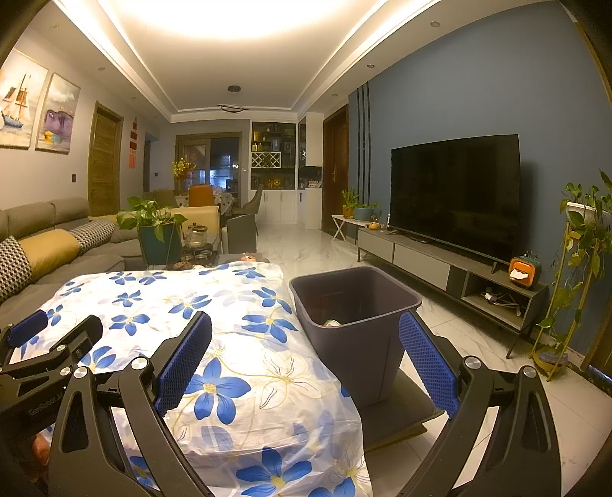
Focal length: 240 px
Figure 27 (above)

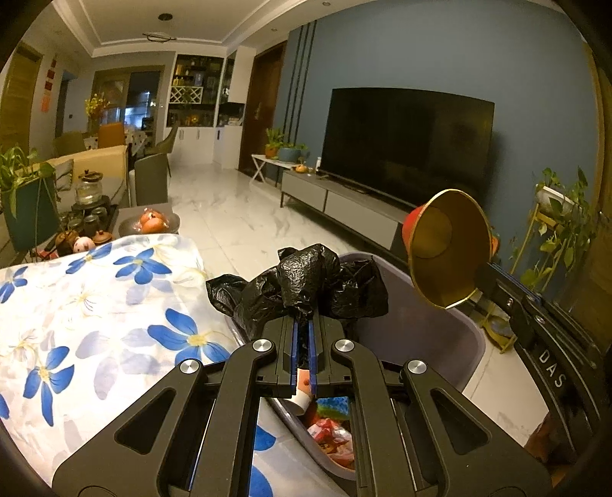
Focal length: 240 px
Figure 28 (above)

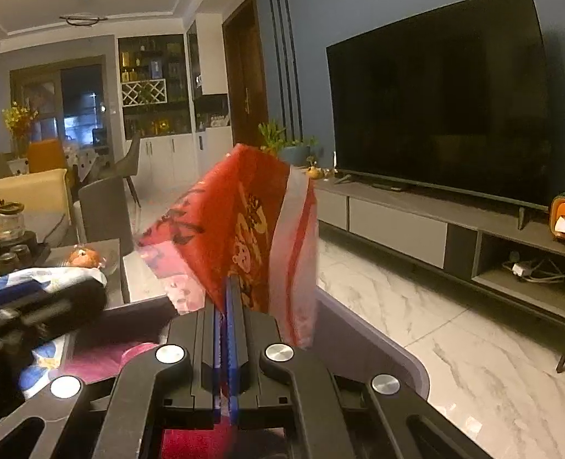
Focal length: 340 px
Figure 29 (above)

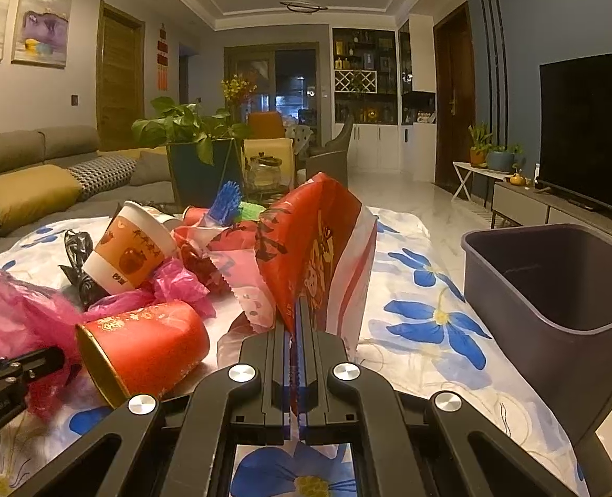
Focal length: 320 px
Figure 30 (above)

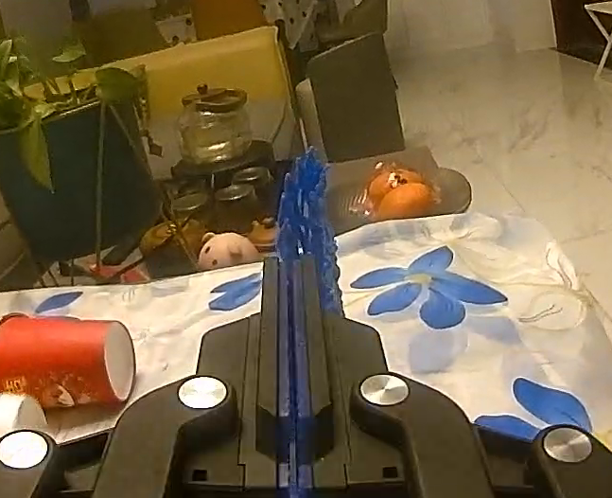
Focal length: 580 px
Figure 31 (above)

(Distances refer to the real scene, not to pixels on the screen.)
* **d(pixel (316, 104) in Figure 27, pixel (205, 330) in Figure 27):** 456 cm
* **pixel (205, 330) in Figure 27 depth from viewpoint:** 10 cm
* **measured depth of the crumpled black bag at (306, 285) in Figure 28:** 10 cm
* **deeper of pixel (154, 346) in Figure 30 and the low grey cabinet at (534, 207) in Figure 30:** The low grey cabinet at (534, 207) in Figure 30
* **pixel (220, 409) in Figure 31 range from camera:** 8 cm
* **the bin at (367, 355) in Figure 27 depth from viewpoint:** 40 cm
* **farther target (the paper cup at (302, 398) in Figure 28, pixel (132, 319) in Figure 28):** The paper cup at (302, 398) in Figure 28
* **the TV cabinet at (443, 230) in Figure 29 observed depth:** 123 cm
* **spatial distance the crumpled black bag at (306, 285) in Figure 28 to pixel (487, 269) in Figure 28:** 12 cm
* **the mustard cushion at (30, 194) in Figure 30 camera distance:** 119 cm
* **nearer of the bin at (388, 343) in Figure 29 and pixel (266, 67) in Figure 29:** The bin at (388, 343) in Figure 29
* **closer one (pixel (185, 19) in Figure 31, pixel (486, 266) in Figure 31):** Pixel (486, 266) in Figure 31
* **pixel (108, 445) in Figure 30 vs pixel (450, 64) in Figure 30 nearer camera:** Pixel (108, 445) in Figure 30
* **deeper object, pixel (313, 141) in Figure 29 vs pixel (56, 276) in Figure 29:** Pixel (313, 141) in Figure 29
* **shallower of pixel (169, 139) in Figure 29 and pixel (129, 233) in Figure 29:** Pixel (129, 233) in Figure 29
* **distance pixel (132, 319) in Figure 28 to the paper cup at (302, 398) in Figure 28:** 22 cm
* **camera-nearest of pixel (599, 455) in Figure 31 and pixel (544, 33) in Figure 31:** Pixel (599, 455) in Figure 31
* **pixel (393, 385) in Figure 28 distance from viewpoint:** 6 cm
